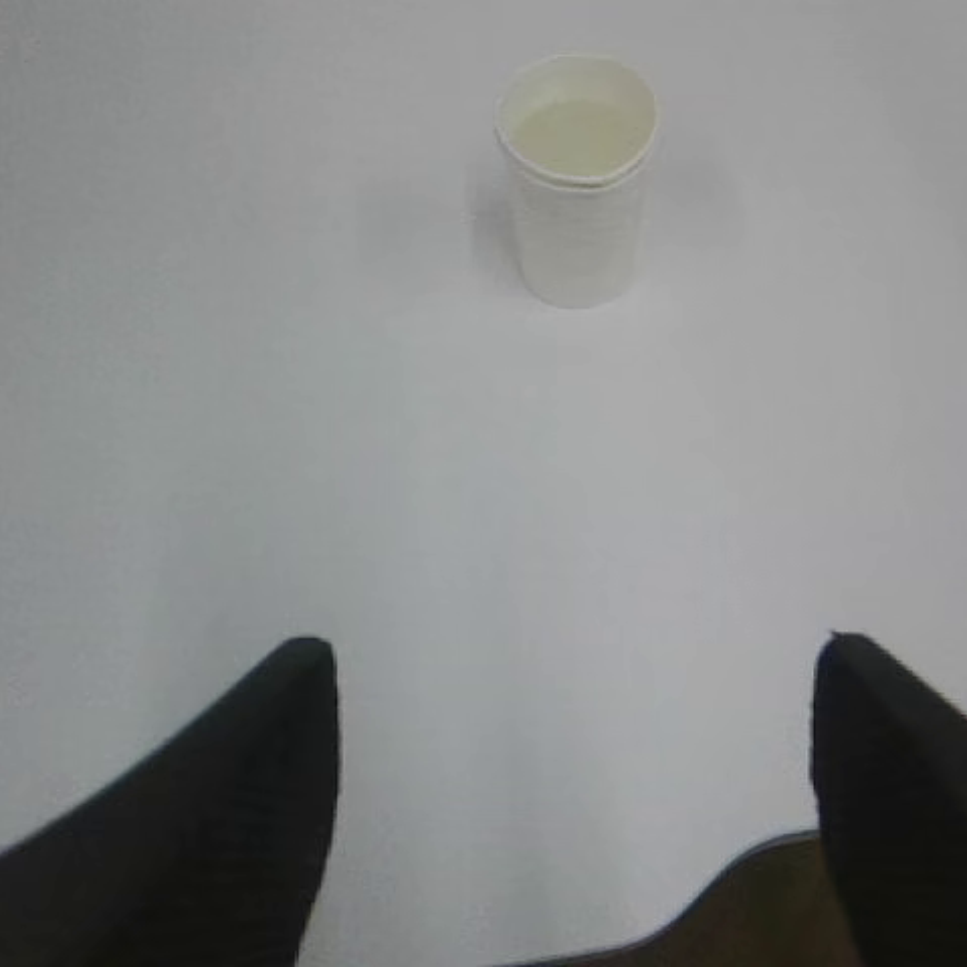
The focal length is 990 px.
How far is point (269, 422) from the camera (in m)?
0.350
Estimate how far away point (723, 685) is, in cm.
29.4
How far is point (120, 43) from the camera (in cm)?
48.1
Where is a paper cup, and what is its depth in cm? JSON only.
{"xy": [578, 114], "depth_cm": 32.9}
